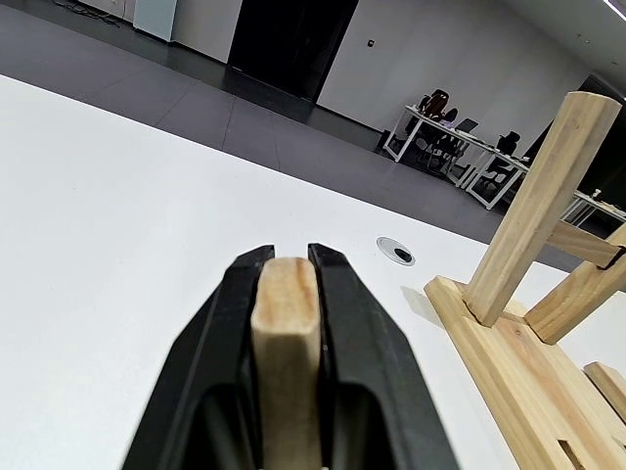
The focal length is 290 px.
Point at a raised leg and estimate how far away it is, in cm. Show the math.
Position in the image: (287, 333)
Endpoints: (257, 364), (318, 363)
Size in pixels = sqrt((318 - 257)^2 + (364 - 363)^2) = 61 px
Physical size ≈ 1.2 cm
Distance from the camera = focal length * physical size / size in pixels = 290 * 1.2 / 61 = 5.7 cm
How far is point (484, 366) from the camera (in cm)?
27.3
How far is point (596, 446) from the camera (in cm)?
23.6
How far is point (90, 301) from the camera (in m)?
0.185
